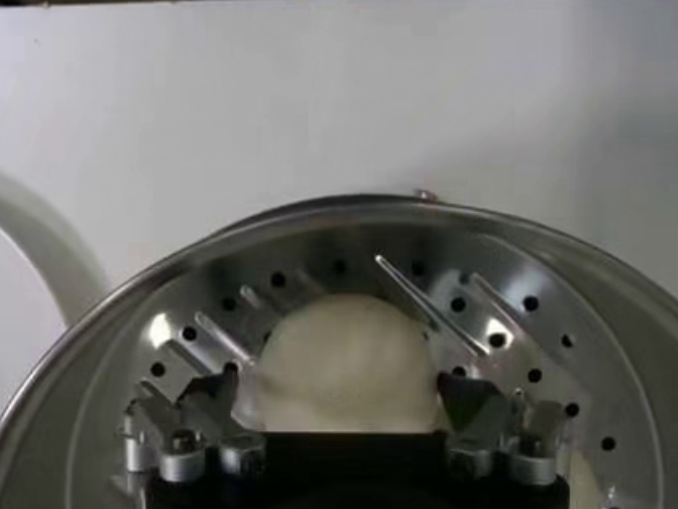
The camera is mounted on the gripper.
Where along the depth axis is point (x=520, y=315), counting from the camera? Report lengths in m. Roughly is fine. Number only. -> 0.24
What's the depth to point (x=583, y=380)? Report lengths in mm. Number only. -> 246
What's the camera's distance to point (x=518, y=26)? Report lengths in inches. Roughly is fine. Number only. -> 15
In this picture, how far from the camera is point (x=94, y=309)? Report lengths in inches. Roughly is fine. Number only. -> 6
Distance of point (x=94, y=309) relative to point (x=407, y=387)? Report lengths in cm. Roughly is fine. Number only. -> 13
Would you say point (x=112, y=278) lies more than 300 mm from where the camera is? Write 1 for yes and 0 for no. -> 1
